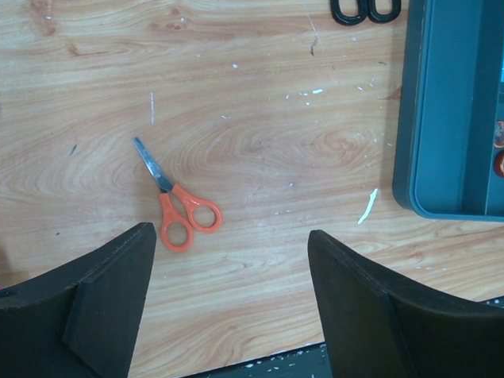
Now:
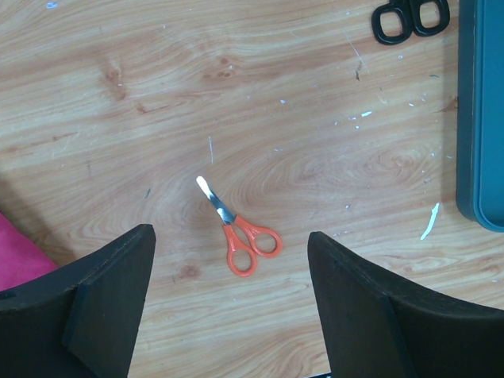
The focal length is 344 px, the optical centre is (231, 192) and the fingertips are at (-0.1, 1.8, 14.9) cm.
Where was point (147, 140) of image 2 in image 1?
[77, 88]
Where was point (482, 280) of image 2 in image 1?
[408, 266]
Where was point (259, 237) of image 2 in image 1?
[198, 210]
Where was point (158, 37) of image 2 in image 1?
out of view
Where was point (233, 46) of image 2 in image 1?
out of view
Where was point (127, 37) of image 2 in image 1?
out of view
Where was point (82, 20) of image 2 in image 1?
out of view
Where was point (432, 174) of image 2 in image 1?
[373, 159]
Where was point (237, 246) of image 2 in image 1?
[173, 218]
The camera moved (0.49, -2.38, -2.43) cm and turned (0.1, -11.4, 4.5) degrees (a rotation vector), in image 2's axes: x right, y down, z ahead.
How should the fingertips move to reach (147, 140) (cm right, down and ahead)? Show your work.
In image 1: (77, 88)
Lens distortion: small
Without the rotation = (77, 88) rotated by (-0.1, 11.4, -4.5) degrees = (146, 105)
Disparity in y = 105 - 140 = -35 px
Pixels from centre = 105 - 192 = -87 px
Depth = (focal length × move down - pixels from centre × move ahead) / disparity = (344 × (-2.38) - (-87) × (-2.43)) / (-35) = (-818.72 - 211.41) / (-35) = -1030.13 / (-35) = 29.4 cm
Right of the camera = (x - centre x) × depth / focal length = (147 - 231) × 29.4 / 344 = -7.2 cm
Down from the camera = (y - centre y) × depth / focal length = (140 - 192) × 29.4 / 344 = -4.4 cm
Offset = (right, down, depth) - fingertips = (-7.2, -4.4, 29.4) - (-0.1, 1.8, 14.9) = (-7.1, -6.2, 14.5) cm
Would closing now pinch that exact spot? no
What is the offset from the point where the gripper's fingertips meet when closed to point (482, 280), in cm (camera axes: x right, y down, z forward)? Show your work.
In image 1: (408, 266)
Lens distortion: too large to triangulate
Depth ≈ 29.3 cm
Right of the camera ≈ 21.8 cm
Down from the camera ≈ 7.6 cm
Offset = (right, down, depth) - fingertips = (21.8, 7.6, 29.3) - (-0.1, 1.8, 14.9) = (21.9, 5.8, 14.4) cm
Would closing now pinch that exact spot? no
